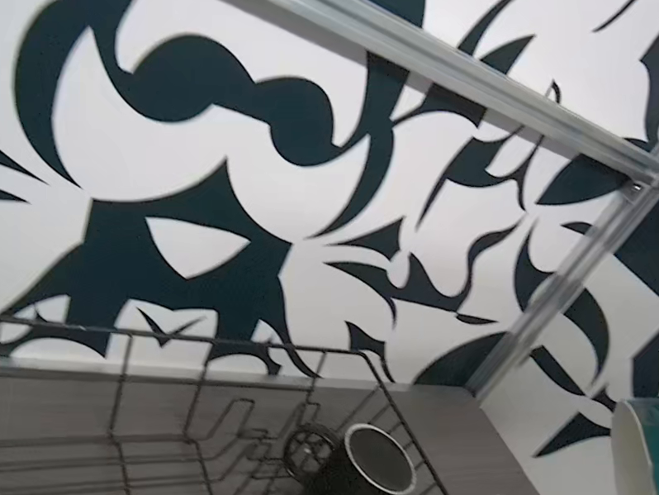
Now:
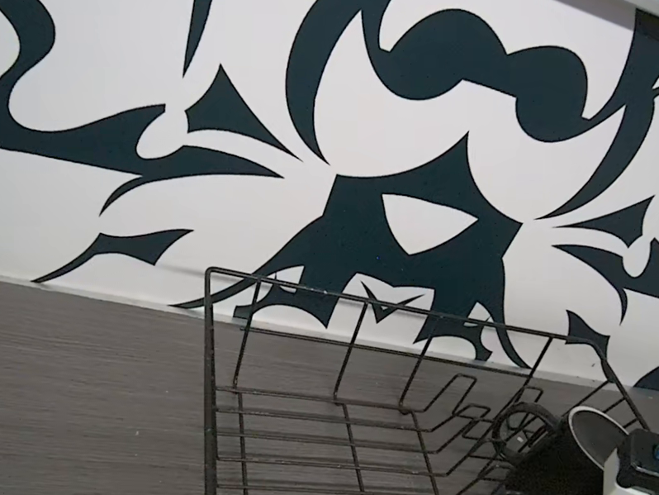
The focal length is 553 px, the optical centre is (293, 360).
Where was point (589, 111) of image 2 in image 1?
[338, 139]
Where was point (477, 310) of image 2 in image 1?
[261, 328]
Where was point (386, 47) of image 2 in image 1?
[126, 68]
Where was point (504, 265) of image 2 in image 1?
[281, 283]
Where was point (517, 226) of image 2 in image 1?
[287, 245]
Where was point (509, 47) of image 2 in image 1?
[256, 76]
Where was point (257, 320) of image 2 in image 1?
[19, 357]
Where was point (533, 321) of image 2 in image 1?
[316, 337]
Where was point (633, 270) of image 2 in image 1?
[397, 282]
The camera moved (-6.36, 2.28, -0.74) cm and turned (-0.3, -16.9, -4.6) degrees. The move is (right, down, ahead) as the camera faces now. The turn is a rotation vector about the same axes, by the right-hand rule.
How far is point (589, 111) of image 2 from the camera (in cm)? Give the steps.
Match in image 1: (338, 139)
Lens distortion: small, but non-square pixels can throw off triangulation
Estimated depth: about 55.9 cm
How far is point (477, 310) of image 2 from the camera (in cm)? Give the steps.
Match in image 1: (261, 328)
Lens distortion: small
Without the rotation = (261, 328) rotated by (0.3, 16.9, 4.6) degrees = (429, 328)
Parallax in x = 429 - 477 = -48 px
Pixels from centre = 429 - 293 = 136 px
Depth = (focal length * move right - pixels from centre * move ahead) / parallax = (553 * (-6.36) - 136 * (-0.74)) / (-48) = (-3517.08 - (-100.64)) / (-48) = -3416.44 / (-48) = 71.2 cm
